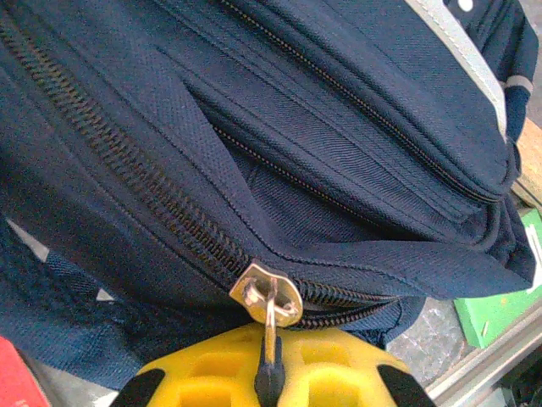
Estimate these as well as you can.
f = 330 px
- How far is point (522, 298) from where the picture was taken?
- 35 cm.
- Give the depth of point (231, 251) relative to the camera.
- 7 cm.
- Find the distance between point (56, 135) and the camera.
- 7 cm.
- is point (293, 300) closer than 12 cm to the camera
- Yes.
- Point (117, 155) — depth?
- 7 cm.
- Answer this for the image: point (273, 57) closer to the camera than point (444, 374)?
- Yes.
